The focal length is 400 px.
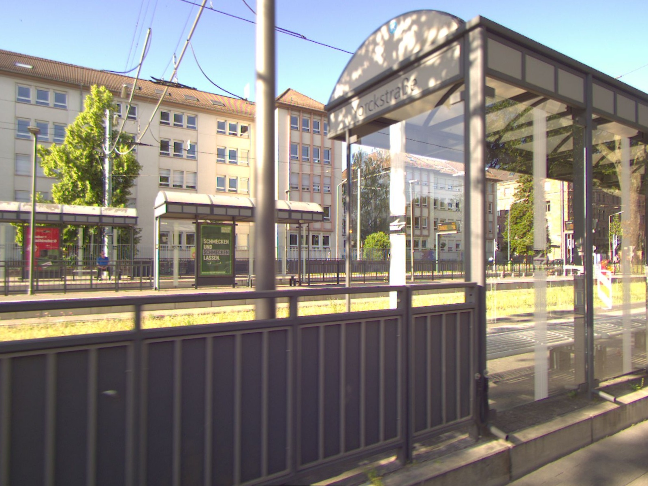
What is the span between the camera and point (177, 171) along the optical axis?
4336 centimetres

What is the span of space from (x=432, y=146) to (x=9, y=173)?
141ft

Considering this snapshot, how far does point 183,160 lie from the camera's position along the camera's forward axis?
43.6m

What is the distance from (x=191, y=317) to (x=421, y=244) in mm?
55975

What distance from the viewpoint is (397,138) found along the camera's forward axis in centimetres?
329

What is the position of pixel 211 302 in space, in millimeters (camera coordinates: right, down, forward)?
(-3165, 1602, 11006)

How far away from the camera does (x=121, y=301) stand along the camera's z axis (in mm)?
9759

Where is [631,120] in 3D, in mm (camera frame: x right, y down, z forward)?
(2950, -1126, 4015)

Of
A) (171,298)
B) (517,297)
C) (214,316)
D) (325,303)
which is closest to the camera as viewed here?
(214,316)

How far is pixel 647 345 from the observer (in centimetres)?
422

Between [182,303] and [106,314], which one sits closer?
[106,314]

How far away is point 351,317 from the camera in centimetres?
927

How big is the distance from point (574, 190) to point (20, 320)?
966 centimetres

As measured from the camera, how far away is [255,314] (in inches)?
373

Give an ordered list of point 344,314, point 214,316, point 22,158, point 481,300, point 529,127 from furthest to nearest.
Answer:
point 22,158
point 344,314
point 214,316
point 529,127
point 481,300

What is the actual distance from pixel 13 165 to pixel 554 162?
43529 millimetres

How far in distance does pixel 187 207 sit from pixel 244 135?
10.7m

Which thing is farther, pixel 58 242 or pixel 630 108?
pixel 58 242

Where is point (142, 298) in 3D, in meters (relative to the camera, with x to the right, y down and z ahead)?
(-4.69, 1.37, 10.05)

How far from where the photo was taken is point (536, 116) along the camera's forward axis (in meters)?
3.09

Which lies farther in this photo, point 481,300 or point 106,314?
point 106,314

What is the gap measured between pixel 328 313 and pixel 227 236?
625 cm

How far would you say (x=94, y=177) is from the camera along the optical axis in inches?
1211
